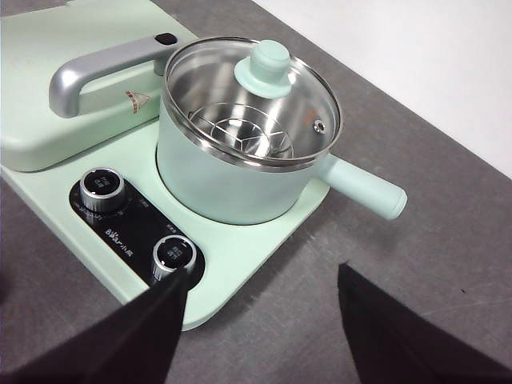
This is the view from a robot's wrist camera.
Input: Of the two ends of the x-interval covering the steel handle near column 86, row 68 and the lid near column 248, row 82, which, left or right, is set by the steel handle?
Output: Left
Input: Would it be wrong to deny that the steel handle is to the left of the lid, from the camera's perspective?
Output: Yes
